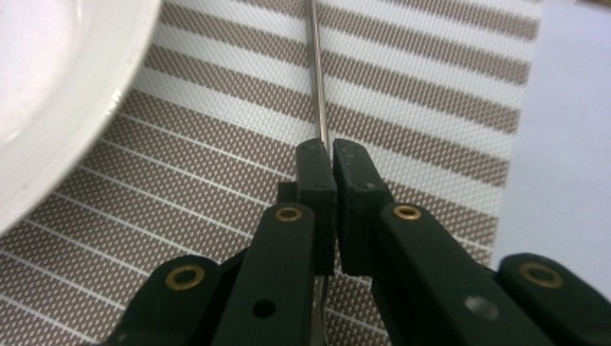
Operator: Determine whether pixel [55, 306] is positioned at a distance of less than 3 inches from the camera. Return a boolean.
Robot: false
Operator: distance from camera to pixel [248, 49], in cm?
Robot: 13.4 centimetres
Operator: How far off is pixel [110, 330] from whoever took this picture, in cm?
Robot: 10.4 centimetres
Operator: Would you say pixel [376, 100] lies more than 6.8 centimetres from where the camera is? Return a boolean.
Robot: true
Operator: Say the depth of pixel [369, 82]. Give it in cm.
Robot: 12.9 centimetres
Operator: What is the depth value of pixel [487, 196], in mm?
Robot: 114 millimetres
